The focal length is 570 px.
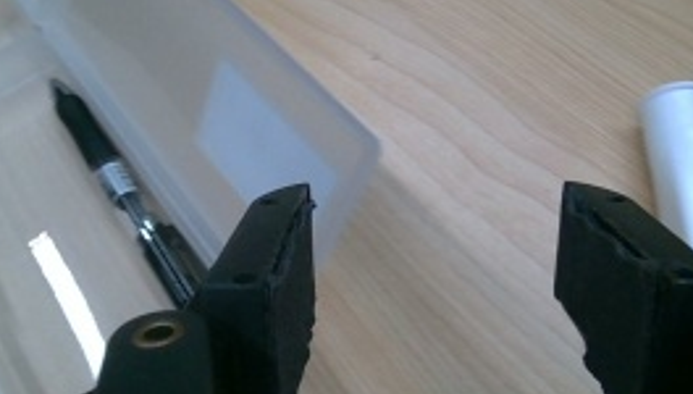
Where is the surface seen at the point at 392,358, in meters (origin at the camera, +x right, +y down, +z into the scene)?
(0.015, 0.051, 0.179)

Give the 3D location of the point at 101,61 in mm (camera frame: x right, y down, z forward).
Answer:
(-105, -58, 252)

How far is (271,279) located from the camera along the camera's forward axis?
7.4 cm

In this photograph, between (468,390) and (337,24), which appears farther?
(337,24)

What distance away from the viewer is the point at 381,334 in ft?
0.601

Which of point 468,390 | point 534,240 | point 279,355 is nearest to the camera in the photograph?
point 279,355

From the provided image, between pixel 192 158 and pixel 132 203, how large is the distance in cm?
2.7

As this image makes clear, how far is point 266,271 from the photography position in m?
0.075

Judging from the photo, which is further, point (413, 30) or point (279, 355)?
point (413, 30)

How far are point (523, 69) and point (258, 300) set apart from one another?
19.0 cm

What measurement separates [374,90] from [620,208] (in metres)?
0.154

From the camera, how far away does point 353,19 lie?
251 mm

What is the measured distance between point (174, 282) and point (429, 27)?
14.7 cm

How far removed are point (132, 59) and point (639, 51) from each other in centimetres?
21.3

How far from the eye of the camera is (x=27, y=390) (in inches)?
7.37

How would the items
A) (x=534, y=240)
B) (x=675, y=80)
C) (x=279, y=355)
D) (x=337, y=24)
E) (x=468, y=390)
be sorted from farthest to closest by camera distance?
(x=337, y=24) → (x=675, y=80) → (x=534, y=240) → (x=468, y=390) → (x=279, y=355)

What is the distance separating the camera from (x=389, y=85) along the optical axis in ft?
0.760

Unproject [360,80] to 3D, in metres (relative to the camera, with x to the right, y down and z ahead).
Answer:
(0.006, -0.048, 0.234)

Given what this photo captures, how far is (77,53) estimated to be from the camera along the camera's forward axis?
0.256 m

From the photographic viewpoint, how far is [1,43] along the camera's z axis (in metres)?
0.263

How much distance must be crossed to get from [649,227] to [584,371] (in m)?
0.106

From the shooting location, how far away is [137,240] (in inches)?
8.18

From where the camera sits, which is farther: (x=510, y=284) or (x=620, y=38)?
(x=620, y=38)
